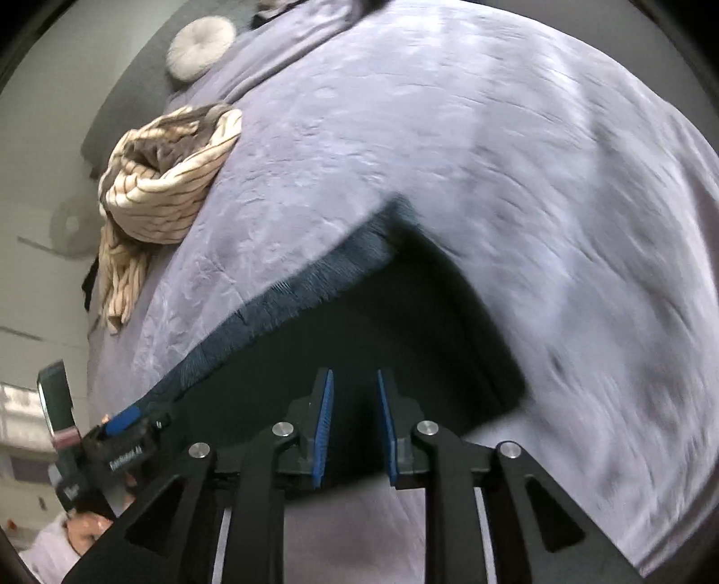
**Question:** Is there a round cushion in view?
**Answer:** Yes, there is.

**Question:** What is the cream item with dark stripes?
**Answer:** A bunched-up striped cloth.

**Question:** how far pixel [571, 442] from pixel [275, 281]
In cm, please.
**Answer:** Roughly 24.0cm.

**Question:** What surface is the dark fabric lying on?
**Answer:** It is lying on a pale lilac-grey bedspread.

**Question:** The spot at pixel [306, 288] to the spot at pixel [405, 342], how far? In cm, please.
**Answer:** Roughly 8.5cm.

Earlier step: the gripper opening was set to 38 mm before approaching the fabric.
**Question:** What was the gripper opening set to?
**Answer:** The gripper opening was set to 38 mm.

